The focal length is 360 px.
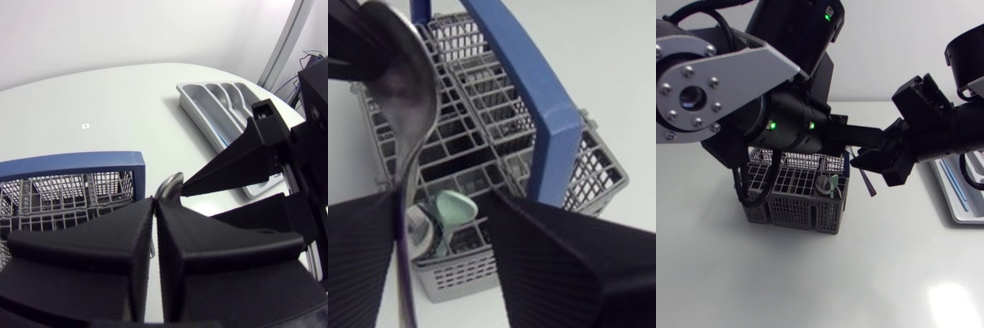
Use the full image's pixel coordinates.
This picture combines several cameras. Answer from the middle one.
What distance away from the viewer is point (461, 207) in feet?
0.637

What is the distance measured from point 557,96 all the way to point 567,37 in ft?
1.319

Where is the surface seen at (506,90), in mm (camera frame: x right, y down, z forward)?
(11, -55, 269)

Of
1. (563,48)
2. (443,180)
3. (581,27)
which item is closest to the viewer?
(443,180)

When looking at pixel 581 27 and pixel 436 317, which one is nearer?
pixel 436 317

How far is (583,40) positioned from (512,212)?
18.79 inches

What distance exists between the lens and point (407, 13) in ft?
1.710

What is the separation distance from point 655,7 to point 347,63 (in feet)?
2.132

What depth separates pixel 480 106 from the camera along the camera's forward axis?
26.0cm

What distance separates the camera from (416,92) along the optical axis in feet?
0.302

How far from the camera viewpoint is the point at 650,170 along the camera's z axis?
1.254 feet

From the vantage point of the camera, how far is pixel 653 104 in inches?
17.23

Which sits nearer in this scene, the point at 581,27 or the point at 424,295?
the point at 424,295

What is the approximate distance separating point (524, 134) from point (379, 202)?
172 mm

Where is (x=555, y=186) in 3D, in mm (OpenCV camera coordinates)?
(31, 11, 174)

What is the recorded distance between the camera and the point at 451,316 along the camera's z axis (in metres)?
0.290

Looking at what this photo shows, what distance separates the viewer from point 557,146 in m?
0.148
